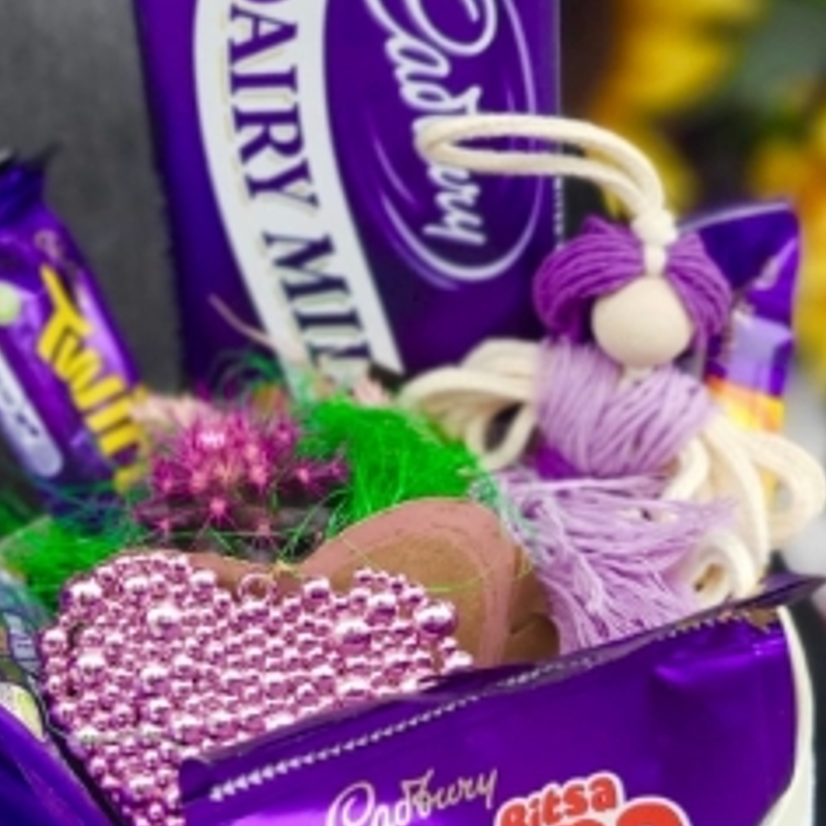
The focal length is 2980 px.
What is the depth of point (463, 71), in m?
0.625
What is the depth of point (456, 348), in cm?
65.4
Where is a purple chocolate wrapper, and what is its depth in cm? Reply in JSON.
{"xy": [341, 40], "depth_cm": 62.5}
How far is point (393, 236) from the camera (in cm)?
64.1
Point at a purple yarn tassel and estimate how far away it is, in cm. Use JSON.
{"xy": [610, 495], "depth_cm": 60.7}
